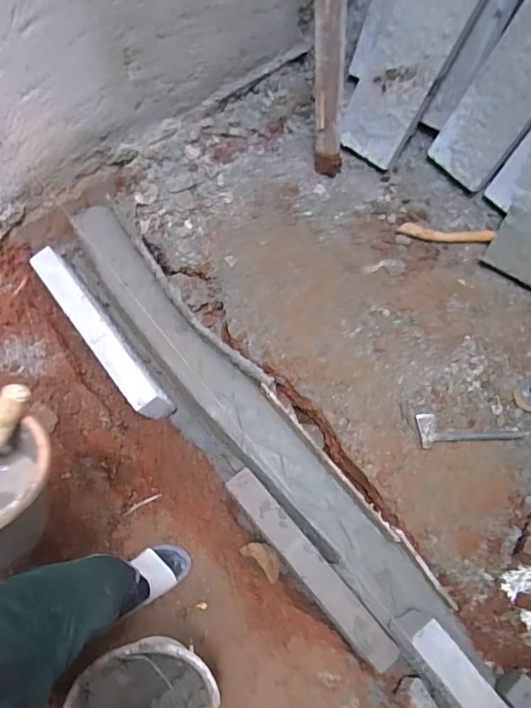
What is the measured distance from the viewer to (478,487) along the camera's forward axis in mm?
1217

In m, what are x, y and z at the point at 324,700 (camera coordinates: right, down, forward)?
(0.139, 0.817, 1.009)

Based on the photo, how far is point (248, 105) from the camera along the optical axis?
1.696 metres

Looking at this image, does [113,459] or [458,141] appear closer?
[113,459]

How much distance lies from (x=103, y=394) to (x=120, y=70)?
862 millimetres

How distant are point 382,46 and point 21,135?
3.318 ft

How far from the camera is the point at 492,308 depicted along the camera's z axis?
4.560 ft

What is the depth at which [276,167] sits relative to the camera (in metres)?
1.591

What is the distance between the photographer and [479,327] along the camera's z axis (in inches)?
54.07

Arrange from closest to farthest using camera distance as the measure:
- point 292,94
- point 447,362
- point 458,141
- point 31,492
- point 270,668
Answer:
1. point 31,492
2. point 270,668
3. point 447,362
4. point 458,141
5. point 292,94

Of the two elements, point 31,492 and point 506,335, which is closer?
point 31,492

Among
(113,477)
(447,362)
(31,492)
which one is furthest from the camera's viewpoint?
(447,362)

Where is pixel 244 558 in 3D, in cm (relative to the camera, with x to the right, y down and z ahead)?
(-5.4, 52.8, 115.7)

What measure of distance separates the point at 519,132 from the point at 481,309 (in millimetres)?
487

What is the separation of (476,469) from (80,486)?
3.363 feet

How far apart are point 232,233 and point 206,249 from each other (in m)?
0.097

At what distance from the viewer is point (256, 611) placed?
108.6 centimetres

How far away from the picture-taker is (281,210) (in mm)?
1548

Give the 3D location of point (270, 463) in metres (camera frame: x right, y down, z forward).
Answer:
(0.015, 0.309, 1.289)

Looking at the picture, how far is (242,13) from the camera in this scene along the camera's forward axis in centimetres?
148.7

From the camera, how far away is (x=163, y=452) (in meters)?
1.382

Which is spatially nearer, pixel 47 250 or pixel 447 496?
pixel 447 496

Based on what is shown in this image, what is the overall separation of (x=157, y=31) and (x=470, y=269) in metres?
1.042
